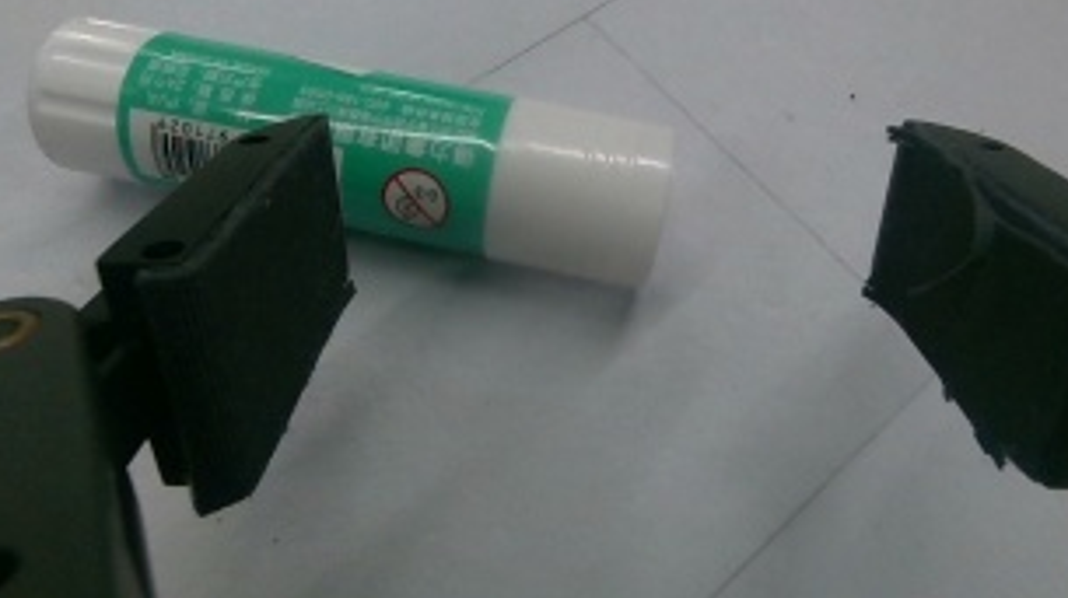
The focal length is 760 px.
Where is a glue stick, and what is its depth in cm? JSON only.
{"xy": [502, 176], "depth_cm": 11.2}
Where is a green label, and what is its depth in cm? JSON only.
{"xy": [418, 127], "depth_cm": 11.2}
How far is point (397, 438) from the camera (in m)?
0.115
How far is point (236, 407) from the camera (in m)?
0.076
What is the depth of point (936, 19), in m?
0.159
